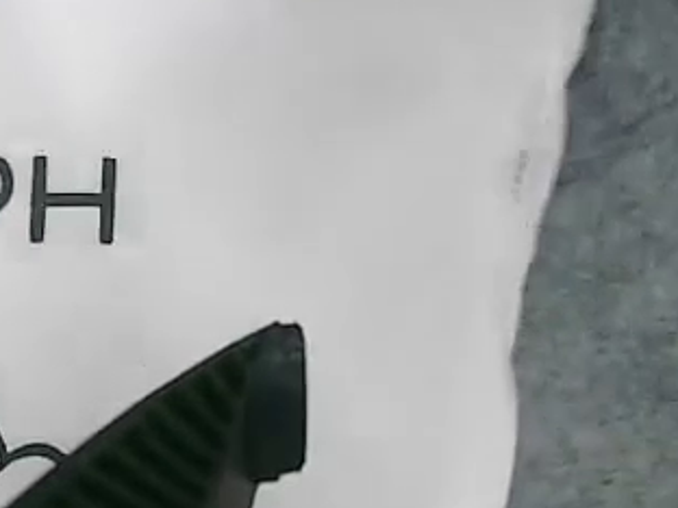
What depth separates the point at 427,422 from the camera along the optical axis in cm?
23.2

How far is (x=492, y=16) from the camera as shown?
20.9 centimetres

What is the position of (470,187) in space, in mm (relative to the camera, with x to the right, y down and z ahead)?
(29, -15, 219)

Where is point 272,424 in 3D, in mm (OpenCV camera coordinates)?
(-8, 21, 123)

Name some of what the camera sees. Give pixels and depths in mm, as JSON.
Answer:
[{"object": "white shirt", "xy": [201, 148], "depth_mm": 212}]

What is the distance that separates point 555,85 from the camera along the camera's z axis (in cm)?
21.4

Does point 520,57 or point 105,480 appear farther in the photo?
point 520,57

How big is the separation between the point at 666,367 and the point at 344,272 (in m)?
0.08

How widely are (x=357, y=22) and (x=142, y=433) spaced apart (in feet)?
0.40

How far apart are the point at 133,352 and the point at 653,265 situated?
0.392ft

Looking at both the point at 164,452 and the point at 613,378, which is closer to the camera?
the point at 164,452

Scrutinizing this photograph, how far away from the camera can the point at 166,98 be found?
209mm

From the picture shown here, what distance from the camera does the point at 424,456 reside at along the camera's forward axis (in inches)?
9.24

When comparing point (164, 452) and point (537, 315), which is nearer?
point (164, 452)

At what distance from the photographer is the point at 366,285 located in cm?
22.2

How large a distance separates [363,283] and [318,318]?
13 millimetres

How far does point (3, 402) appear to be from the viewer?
223 millimetres

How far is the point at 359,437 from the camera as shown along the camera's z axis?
0.762ft
